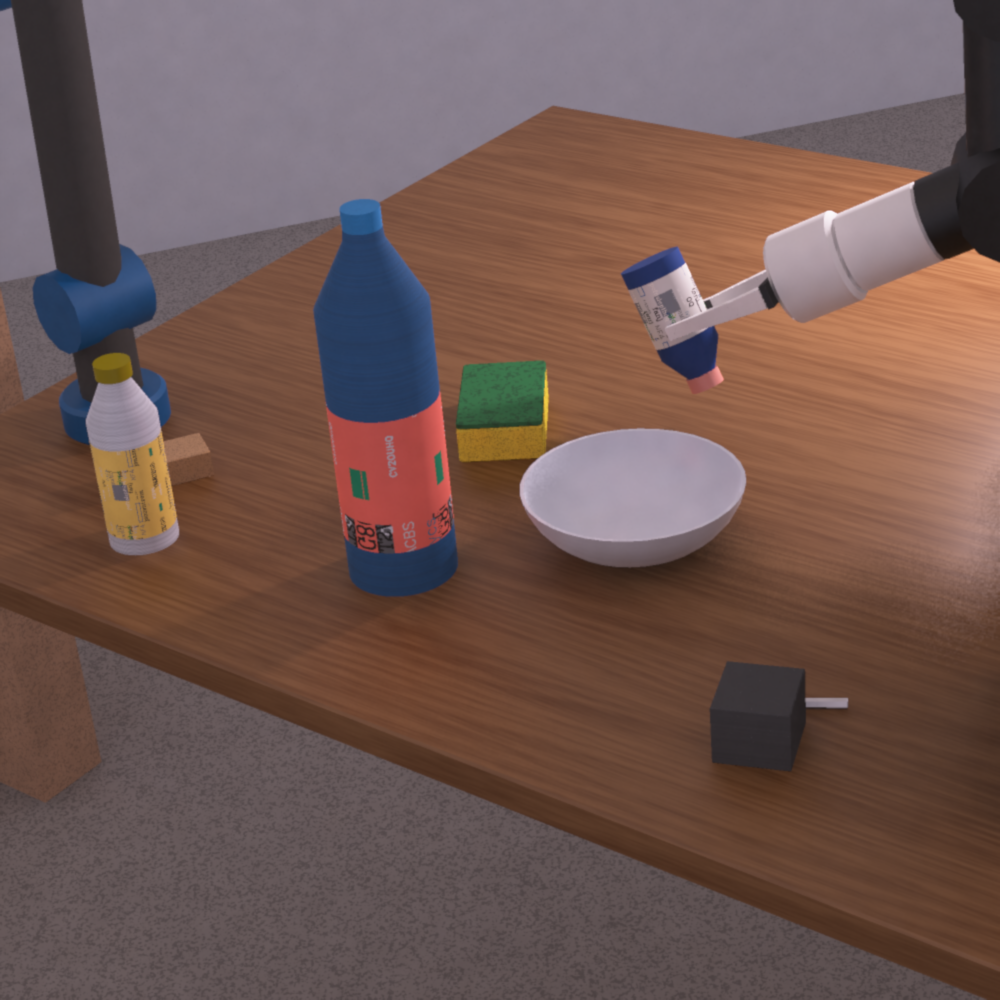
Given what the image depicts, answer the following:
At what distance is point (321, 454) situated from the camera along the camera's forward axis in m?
1.952

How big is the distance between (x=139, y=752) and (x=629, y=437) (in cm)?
153.4

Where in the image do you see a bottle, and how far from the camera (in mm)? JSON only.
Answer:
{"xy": [384, 413], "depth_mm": 1657}

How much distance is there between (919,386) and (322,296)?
0.603 m

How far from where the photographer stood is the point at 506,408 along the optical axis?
1914mm

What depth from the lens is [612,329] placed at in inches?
83.52

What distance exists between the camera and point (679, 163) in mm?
2474

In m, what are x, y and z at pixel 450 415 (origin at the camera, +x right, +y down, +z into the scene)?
(-0.045, -0.076, 1.996)

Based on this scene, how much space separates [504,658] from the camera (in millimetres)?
1651

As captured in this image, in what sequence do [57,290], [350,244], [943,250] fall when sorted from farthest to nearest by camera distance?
[57,290]
[943,250]
[350,244]

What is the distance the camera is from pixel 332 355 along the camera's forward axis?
1646 millimetres

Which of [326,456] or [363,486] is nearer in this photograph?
[363,486]

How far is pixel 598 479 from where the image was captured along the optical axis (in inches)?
72.10

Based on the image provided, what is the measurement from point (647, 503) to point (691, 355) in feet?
0.507

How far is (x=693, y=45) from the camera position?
16.144 ft

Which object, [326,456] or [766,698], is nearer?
[766,698]

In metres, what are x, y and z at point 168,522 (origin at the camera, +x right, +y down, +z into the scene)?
(-0.274, 0.019, 1.828)

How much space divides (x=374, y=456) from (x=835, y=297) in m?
0.425
